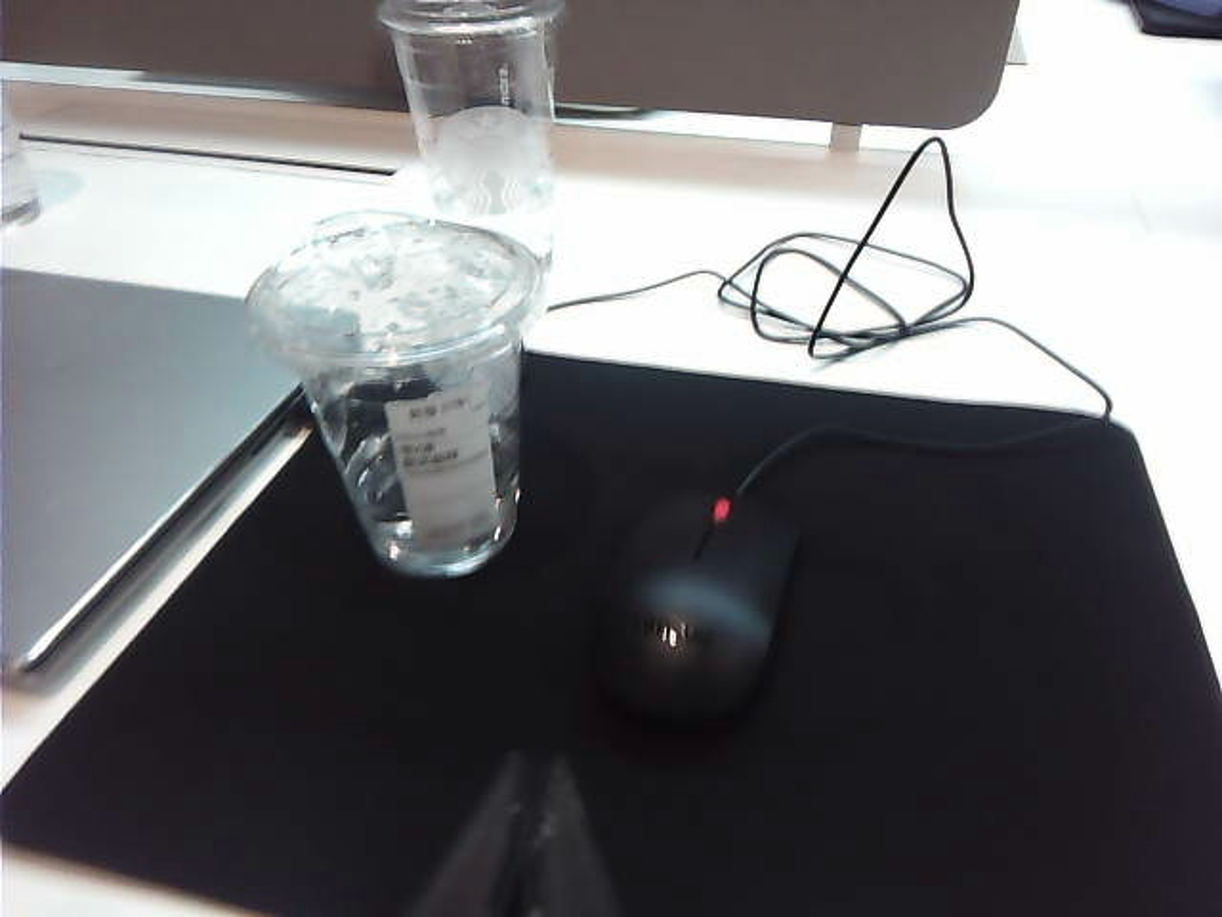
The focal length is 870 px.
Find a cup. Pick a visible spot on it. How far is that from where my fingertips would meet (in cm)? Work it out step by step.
Where the fingertips would meet: pixel (540, 794), depth ≈ 9.6 cm
Cup: pixel (396, 314), depth ≈ 26.9 cm
Forward = object depth − fingertip depth = 26.9 − 9.6 = 17.3 cm
Right of the fingertips ≈ -6.1 cm
Down from the fingertips ≈ -8.1 cm
Distance = √(forward² + right² + down²) = √(17.3² + (-6.1)² + (-8.1)²) = 20.1 cm
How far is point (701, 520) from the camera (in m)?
0.31
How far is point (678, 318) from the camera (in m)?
0.48
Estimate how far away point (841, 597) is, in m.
0.32
